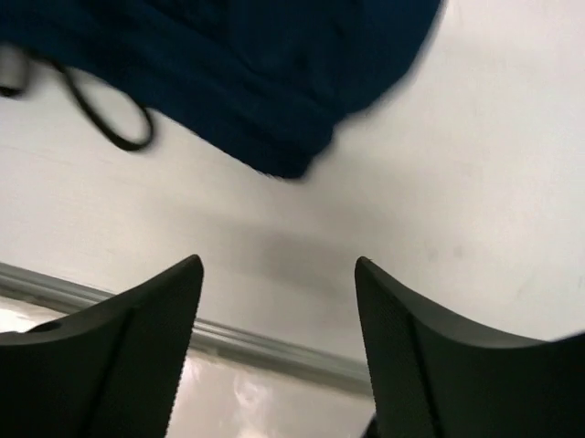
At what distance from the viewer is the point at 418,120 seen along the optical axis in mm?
182

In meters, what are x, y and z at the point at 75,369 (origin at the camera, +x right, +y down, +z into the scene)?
(-0.040, 0.026, 0.064)

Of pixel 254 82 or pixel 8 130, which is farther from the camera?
pixel 8 130

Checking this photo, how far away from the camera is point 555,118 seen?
17.6cm

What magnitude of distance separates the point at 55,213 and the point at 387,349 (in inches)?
8.81

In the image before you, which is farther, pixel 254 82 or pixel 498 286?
pixel 498 286

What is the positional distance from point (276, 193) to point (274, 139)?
0.115ft

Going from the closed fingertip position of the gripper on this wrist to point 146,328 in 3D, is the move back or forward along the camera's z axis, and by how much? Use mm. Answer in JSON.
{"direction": "back", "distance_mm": 54}

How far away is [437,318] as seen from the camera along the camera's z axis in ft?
0.277

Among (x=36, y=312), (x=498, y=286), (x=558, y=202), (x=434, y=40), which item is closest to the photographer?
(x=434, y=40)

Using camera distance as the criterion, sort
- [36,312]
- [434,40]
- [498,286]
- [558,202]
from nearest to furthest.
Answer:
[434,40]
[558,202]
[498,286]
[36,312]

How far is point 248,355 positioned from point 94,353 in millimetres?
211

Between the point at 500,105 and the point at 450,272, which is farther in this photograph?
the point at 450,272

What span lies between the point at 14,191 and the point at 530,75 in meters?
0.299

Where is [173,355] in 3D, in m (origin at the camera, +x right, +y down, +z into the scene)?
(-0.039, 0.043, 0.116)

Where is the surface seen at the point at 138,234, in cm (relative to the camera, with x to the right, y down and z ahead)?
(-9.9, 0.7, 22.9)

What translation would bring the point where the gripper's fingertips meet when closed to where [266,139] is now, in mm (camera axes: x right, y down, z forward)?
(-7, -61, 35)

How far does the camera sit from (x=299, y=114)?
17.8 cm

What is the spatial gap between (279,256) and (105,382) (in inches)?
6.14

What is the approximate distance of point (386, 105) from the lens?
18.0cm

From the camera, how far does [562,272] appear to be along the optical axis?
21.4 cm

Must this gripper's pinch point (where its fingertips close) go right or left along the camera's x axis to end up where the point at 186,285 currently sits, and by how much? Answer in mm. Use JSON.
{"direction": "left", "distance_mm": 32}

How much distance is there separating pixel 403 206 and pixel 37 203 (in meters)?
0.227

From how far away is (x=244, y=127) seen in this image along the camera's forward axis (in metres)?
0.183

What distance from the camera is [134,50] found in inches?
6.80

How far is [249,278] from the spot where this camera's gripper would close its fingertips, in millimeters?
92

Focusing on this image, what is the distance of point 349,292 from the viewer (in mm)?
235
